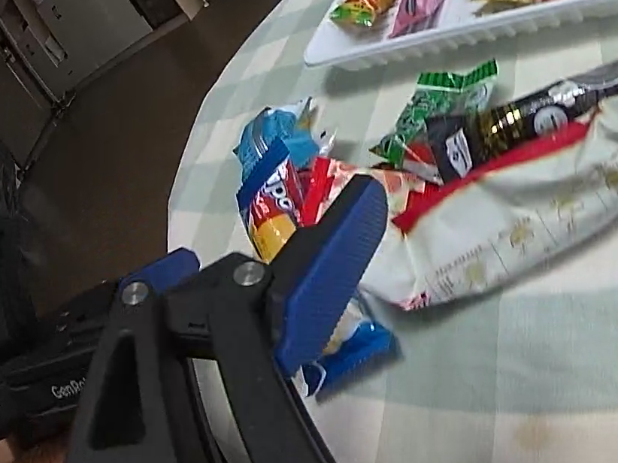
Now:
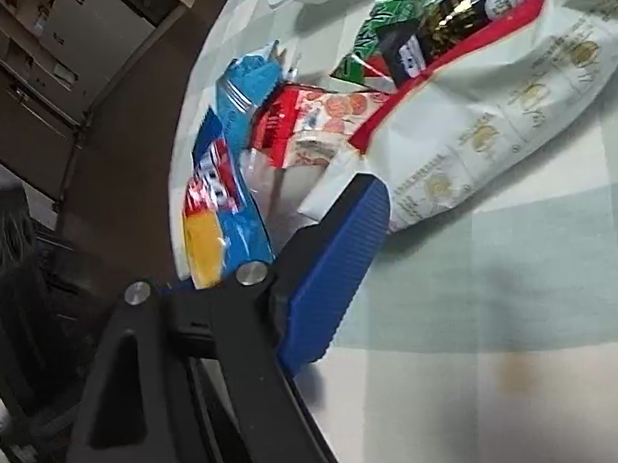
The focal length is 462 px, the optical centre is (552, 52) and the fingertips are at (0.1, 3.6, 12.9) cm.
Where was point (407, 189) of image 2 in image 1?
[447, 272]
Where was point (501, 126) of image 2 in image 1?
[537, 229]
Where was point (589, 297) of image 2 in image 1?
[601, 375]
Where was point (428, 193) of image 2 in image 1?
[465, 277]
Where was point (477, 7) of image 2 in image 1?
[526, 121]
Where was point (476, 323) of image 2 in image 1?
[496, 389]
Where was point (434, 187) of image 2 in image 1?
[471, 273]
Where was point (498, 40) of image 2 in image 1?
[544, 156]
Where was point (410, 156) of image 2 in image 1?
[452, 244]
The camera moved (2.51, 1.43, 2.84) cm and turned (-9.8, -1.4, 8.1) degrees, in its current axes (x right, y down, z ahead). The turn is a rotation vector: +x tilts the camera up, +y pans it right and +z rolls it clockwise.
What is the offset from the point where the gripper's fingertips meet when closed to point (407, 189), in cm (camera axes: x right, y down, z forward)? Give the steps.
Same point in image 1: (447, 272)
Lens distortion: noticeable, but triangulation still works here
With the camera's turn undone = (447, 272) rotated by (9.8, 1.4, -8.1) degrees = (490, 192)
Shift in x = 490 - 407 = 83 px
Pixels from centre = 490 - 552 = -62 px
Depth = (focal length * move right - pixels from centre * move ahead) / shift = (462 * 2.51 - (-62) * 2.84) / 83 = (1159.62 - (-176.08)) / 83 = 1335.7 / 83 = 16.1 cm
Right of the camera ≈ -5.4 cm
Down from the camera ≈ 5.1 cm
Offset = (right, down, depth) - fingertips = (-5.4, 5.1, 16.1) - (0.1, 3.6, 12.9) = (-5.5, 1.5, 3.2) cm
Between the fingers? no
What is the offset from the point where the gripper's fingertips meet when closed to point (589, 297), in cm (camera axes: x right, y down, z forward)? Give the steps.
Same point in image 1: (601, 375)
Lens distortion: too large to triangulate
Estimated depth ≈ 12.9 cm
Right of the camera ≈ 1.1 cm
Down from the camera ≈ 7.6 cm
Offset = (right, down, depth) - fingertips = (1.1, 7.6, 12.9) - (0.1, 3.6, 12.9) = (1.0, 4.0, 0.0) cm
Between the fingers? no
